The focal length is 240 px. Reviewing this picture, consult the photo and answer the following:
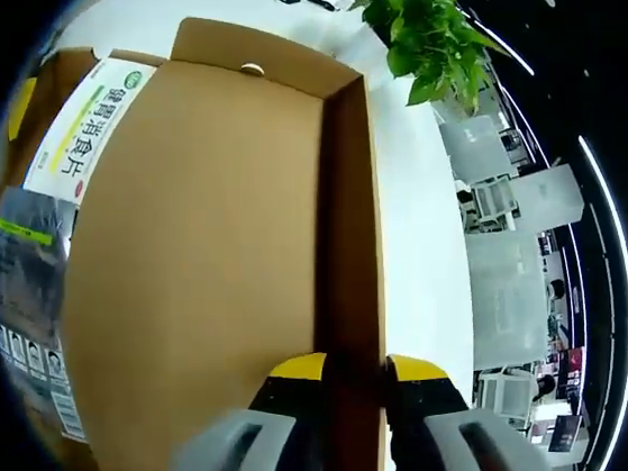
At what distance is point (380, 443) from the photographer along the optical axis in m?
0.076

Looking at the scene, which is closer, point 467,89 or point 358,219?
point 358,219

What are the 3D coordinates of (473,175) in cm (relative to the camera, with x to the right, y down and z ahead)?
(97.1, -39.1, 120.0)

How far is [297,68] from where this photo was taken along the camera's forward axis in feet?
0.500

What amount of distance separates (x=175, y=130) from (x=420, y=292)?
434 mm

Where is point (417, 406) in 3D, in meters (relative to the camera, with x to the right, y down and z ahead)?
(0.031, 0.055, 0.056)

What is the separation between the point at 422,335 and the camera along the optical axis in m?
0.371

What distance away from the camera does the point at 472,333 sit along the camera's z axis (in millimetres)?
535

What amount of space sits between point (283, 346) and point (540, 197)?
18.150 feet

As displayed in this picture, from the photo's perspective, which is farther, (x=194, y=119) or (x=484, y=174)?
(x=484, y=174)

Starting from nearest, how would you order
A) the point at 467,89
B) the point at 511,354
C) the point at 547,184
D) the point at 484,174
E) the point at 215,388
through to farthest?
the point at 215,388, the point at 467,89, the point at 511,354, the point at 484,174, the point at 547,184

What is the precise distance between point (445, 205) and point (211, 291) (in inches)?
25.93

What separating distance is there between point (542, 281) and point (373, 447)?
0.799m

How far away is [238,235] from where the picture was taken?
120mm

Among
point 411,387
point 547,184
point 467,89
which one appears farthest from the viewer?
point 547,184

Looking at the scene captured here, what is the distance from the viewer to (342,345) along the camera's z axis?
113 mm

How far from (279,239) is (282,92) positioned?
120mm

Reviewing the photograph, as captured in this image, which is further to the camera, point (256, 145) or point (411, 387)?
point (256, 145)

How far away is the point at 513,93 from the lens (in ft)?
10.224

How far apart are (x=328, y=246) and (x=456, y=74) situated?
404 millimetres

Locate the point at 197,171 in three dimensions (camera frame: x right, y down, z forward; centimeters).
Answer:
(-6.5, -3.5, 11.6)

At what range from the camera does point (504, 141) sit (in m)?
3.681

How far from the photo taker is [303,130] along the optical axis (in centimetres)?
16.0
